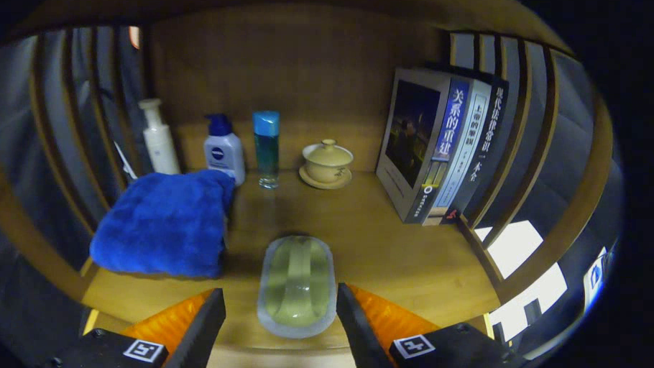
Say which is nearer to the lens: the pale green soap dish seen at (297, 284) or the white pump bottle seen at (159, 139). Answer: The pale green soap dish
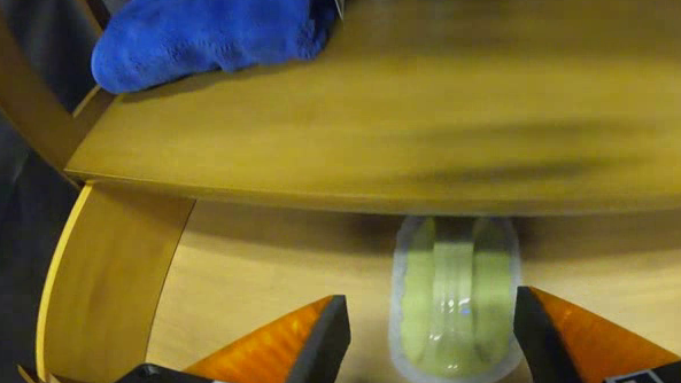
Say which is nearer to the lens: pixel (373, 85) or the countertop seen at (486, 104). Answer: The countertop seen at (486, 104)
